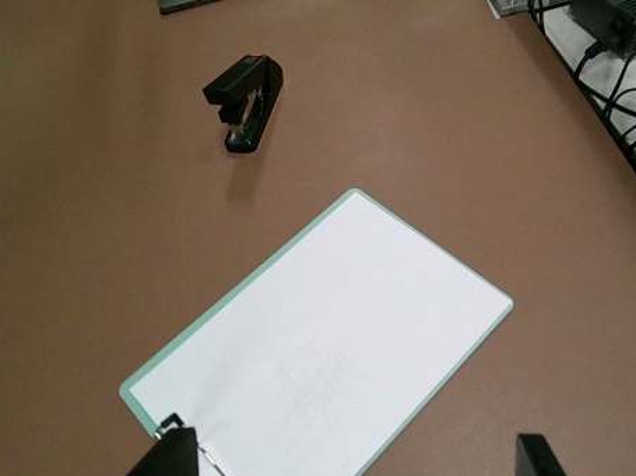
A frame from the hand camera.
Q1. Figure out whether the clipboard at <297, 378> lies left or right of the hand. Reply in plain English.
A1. The clipboard at <297, 378> lies to the gripper's left.

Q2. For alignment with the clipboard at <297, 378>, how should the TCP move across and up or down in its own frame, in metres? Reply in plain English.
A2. The in-plane displacement from the gripper axis to the clipboard at <297, 378> amounts to 0.076 metres left and 0.094 metres down.

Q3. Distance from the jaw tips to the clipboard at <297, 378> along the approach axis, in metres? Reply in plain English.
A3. To be level with the clipboard at <297, 378>, the gripper must still advance 0.311 metres.

